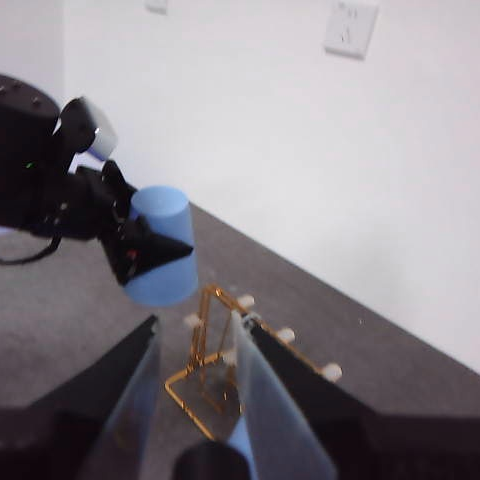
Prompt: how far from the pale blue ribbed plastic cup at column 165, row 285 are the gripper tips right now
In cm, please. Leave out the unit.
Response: 31.1

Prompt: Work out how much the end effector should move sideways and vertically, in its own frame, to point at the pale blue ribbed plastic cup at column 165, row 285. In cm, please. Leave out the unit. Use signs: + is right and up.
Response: -3.9, -13.0

